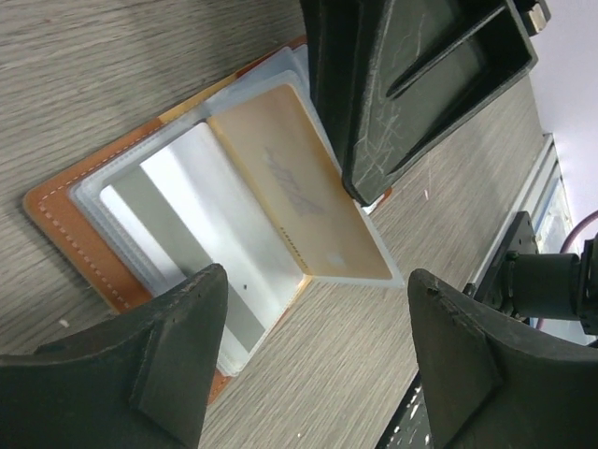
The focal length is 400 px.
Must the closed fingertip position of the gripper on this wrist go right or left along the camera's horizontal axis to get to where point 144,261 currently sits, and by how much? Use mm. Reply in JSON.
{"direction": "left", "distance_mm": 60}

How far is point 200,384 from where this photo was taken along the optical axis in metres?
0.116

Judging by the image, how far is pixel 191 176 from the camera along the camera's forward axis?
0.516 feet

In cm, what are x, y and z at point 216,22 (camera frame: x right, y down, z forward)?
(-3.7, -9.1, 18.5)

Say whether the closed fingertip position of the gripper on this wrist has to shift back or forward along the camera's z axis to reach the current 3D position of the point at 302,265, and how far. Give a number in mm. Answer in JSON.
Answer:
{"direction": "forward", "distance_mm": 44}

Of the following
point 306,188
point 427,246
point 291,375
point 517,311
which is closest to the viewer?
point 306,188

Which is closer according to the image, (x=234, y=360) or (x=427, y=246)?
(x=234, y=360)

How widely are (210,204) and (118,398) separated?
9.9 cm

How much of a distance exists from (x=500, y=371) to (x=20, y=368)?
7.2 centimetres

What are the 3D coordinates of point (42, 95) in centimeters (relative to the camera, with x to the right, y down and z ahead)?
(-8.4, -4.2, 13.7)

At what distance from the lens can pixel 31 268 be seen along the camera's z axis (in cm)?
13.1

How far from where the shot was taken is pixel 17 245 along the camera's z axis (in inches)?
5.07

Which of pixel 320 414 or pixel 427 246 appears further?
pixel 427 246

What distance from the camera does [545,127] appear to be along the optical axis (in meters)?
0.579

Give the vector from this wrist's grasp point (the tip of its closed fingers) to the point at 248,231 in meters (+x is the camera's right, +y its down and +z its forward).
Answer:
(-0.028, -0.016, 0.025)

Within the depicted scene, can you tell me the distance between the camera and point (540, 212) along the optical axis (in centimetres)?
50.8

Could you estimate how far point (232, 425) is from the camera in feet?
0.578

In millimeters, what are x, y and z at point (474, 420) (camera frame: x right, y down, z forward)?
(37, 41, 81)

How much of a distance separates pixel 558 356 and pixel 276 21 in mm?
203

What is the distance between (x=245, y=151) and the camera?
166 mm

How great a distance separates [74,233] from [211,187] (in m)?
0.051

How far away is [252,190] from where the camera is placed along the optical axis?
0.582 ft

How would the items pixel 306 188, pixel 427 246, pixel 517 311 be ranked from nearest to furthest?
pixel 306 188 < pixel 427 246 < pixel 517 311

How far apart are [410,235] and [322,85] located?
16.8 cm

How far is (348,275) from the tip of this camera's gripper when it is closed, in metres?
0.032

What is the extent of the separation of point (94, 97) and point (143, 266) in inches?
2.47

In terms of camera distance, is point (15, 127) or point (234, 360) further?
point (234, 360)
